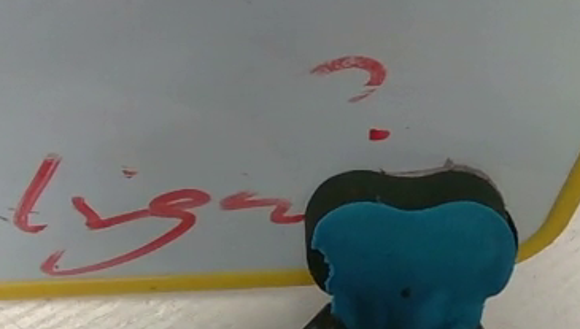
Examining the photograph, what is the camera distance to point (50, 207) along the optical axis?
5.31 inches

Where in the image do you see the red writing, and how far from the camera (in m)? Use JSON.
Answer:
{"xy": [92, 220], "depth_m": 0.138}

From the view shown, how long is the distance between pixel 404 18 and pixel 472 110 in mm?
23

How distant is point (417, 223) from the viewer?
0.118 metres

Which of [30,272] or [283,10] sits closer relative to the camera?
[283,10]

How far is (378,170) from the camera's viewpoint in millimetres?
127

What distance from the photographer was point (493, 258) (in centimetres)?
11.9

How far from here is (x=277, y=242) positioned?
0.473 ft

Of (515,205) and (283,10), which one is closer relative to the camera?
(283,10)

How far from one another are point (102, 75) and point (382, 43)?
4.2 centimetres

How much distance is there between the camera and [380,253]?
12.0 centimetres

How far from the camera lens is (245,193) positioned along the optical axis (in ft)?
0.434

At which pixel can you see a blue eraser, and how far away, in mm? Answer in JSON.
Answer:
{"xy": [410, 261], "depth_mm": 120}

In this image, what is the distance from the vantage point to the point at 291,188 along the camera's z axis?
0.131 meters

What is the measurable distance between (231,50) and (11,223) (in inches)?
2.33

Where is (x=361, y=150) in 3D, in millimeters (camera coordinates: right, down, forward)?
(13, -2, 123)

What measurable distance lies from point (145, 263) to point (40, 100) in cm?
4.8

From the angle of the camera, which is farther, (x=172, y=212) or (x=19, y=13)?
(x=172, y=212)

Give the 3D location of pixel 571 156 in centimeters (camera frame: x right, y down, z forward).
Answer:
(5.3, -0.2, 12.5)
